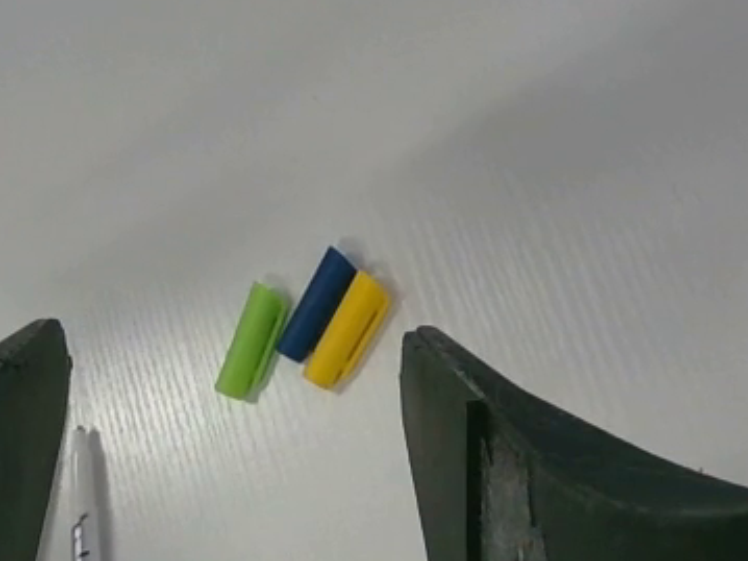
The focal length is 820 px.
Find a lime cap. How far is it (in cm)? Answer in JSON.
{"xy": [255, 340], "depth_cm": 29.3}
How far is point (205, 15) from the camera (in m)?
0.354
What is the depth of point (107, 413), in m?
0.316
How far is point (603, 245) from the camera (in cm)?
26.3
